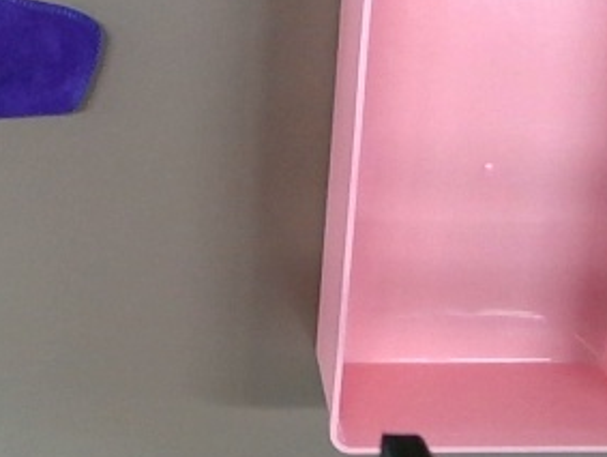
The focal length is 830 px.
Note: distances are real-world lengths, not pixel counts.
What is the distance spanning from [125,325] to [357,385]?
0.563ft

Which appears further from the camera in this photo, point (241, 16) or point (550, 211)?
point (550, 211)

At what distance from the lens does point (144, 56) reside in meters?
0.542

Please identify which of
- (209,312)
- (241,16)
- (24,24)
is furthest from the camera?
(209,312)

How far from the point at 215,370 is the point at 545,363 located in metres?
0.249

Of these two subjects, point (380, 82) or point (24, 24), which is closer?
point (24, 24)

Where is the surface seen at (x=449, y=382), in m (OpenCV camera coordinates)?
(0.103, 0.110, 0.631)

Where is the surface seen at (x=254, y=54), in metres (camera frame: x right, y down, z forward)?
(-0.034, -0.118, 0.554)

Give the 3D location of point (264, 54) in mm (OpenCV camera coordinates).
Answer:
(-26, -118, 556)

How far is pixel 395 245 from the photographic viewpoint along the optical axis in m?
0.614

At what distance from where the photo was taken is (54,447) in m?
0.624

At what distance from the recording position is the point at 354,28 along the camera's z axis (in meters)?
0.491

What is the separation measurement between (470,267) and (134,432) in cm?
27.9

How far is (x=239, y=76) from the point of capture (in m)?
0.557

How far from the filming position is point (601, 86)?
60.3cm

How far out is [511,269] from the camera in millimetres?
636

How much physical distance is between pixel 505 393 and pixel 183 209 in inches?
10.38

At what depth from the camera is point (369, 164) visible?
0.590 m

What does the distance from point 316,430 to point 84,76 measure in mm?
320

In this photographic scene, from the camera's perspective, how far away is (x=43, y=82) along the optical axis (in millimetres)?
530

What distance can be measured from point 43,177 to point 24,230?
0.137 feet

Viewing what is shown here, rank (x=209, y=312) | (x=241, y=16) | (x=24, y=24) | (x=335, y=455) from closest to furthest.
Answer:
(x=24, y=24) < (x=241, y=16) < (x=209, y=312) < (x=335, y=455)

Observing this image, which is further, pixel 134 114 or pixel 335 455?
pixel 335 455
